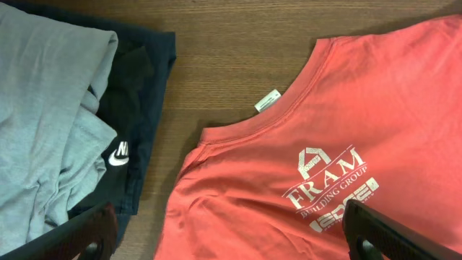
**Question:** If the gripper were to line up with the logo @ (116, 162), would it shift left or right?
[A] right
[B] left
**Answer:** [B] left

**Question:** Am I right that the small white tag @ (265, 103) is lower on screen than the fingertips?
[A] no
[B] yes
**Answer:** [A] no

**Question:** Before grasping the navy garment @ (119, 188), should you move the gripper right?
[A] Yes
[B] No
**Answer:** [B] No

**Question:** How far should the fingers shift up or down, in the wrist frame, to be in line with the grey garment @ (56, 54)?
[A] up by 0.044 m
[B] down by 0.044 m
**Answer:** [A] up by 0.044 m

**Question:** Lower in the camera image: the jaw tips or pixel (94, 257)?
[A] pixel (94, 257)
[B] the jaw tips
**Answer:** [A] pixel (94, 257)

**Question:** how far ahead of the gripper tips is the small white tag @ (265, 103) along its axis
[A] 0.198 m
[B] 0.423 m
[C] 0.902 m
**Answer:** [A] 0.198 m

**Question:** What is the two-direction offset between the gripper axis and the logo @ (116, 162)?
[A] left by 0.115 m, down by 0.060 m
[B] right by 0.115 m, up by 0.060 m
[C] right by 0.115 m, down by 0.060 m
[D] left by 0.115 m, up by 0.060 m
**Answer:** [A] left by 0.115 m, down by 0.060 m

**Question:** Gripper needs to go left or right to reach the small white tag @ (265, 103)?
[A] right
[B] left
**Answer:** [A] right

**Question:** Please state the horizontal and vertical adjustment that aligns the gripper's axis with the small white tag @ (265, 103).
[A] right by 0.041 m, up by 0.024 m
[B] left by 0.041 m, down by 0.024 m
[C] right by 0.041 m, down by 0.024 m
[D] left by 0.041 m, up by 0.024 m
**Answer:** [C] right by 0.041 m, down by 0.024 m

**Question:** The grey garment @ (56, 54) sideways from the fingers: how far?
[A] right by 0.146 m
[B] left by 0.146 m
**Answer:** [B] left by 0.146 m

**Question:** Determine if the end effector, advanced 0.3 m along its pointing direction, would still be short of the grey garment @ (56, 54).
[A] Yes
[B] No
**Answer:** [B] No

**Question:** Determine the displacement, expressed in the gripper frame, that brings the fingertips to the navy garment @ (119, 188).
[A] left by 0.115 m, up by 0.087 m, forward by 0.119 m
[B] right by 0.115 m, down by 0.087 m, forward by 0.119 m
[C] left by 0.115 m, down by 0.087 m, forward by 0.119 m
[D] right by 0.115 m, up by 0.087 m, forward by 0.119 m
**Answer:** [C] left by 0.115 m, down by 0.087 m, forward by 0.119 m

